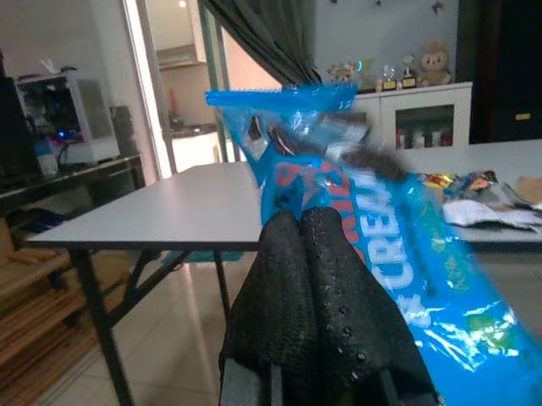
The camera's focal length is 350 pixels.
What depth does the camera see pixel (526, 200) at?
50.1 cm
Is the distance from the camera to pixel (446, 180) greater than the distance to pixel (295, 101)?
yes
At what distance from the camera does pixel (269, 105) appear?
14.2 cm
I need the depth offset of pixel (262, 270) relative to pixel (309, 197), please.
-4.4 cm
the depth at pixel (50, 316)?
115.0 cm
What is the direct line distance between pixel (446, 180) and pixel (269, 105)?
54.8 cm
